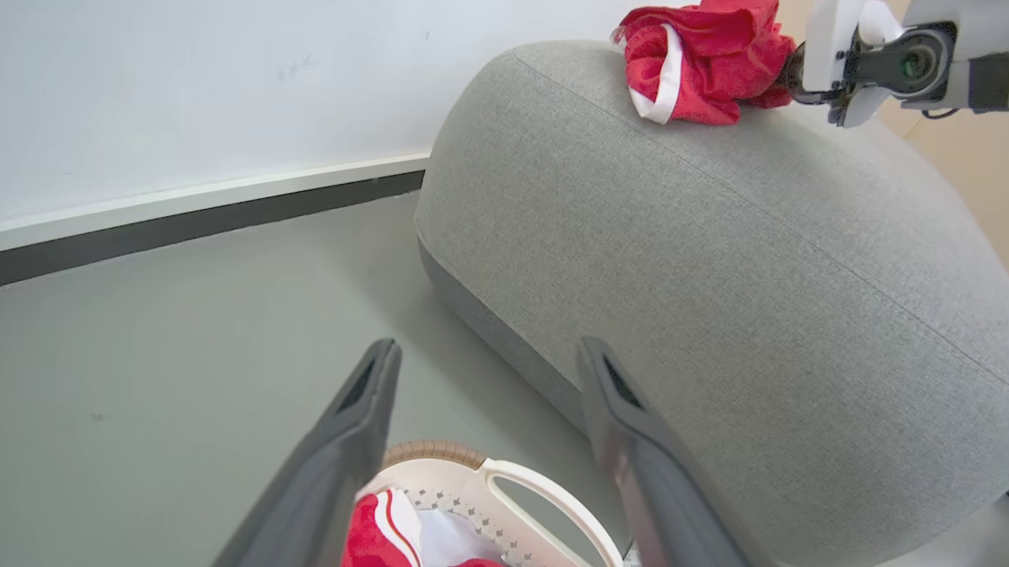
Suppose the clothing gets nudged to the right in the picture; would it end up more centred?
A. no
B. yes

A

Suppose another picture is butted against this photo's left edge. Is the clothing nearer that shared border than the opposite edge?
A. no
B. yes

A

